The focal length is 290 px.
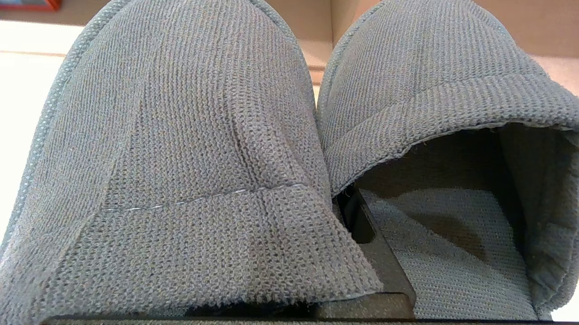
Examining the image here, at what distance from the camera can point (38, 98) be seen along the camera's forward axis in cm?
67.6

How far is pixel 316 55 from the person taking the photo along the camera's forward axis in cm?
66.1
